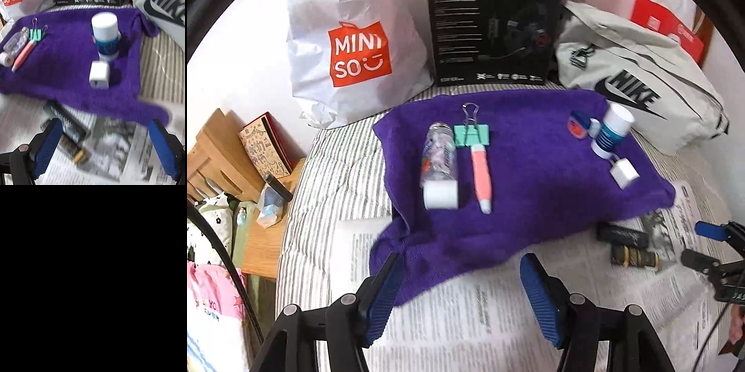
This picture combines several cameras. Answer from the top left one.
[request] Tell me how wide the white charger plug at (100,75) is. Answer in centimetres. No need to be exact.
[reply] 3
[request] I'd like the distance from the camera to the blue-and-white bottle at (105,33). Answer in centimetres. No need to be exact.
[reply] 18
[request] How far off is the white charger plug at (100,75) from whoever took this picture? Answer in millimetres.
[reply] 187
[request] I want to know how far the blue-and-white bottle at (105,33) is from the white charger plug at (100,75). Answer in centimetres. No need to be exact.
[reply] 6
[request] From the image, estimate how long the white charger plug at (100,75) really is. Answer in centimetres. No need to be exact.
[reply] 4
